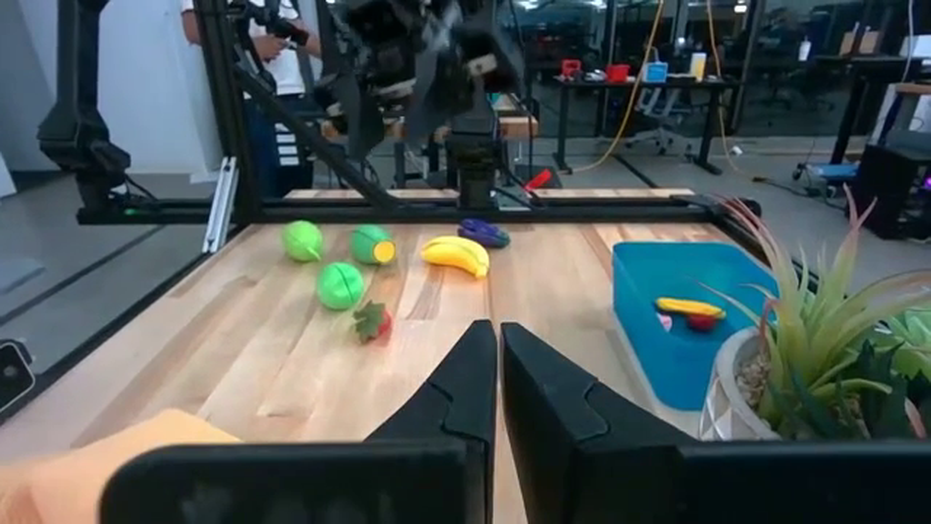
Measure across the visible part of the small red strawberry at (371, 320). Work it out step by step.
Actual span ≈ 3.3 cm
Endpoints: (357, 329), (387, 311)
Apparent span = √((387 - 357)² + (329 - 311)²) = 35 px
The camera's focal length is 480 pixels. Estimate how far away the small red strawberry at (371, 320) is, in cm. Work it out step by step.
Depth = focal length × actual span / apparent span = 480 × 3.3 / 35 = 45.3 cm
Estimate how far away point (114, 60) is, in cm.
353.4
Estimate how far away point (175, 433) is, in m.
0.297
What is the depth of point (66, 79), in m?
0.681
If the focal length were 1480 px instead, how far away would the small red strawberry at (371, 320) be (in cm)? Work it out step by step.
Depth = focal length × actual span / apparent span = 1480 × 3.3 / 35 = 139.5 cm
